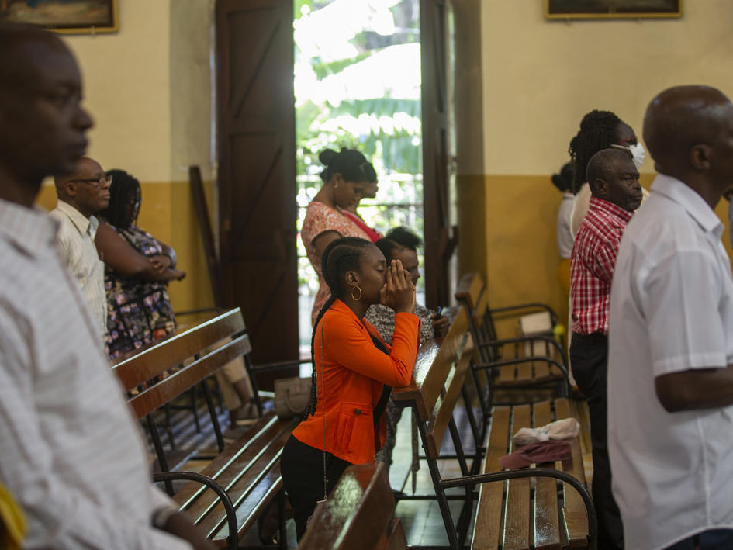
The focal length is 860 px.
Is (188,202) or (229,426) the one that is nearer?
(229,426)

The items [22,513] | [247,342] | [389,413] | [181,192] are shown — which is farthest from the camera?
[181,192]

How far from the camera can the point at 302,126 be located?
1372cm

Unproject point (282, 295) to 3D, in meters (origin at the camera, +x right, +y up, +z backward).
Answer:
(-0.72, -0.17, -7.34)

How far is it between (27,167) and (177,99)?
6.11 meters

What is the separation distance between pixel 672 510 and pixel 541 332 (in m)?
5.19

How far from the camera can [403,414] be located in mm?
6845

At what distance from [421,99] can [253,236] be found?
1.86 meters

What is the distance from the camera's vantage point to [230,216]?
751 cm

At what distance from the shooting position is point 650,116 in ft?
6.25

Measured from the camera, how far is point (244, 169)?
7466 millimetres

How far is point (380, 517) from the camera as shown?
1802 millimetres

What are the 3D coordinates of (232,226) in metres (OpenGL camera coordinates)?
(-1.17, 0.43, -7.48)

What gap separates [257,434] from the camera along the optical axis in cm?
428

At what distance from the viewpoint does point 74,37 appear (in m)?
7.07

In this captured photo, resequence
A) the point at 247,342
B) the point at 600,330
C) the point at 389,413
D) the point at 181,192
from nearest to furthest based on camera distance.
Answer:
the point at 600,330
the point at 389,413
the point at 247,342
the point at 181,192

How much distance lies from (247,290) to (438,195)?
1850 mm

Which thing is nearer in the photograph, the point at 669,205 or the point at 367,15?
the point at 669,205

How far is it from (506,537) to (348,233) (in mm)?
1854

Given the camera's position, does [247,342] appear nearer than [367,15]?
Yes

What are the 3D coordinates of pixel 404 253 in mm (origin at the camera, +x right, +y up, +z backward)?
(173, 99, -3900)

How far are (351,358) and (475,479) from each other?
57cm

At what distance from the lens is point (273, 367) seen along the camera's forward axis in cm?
488
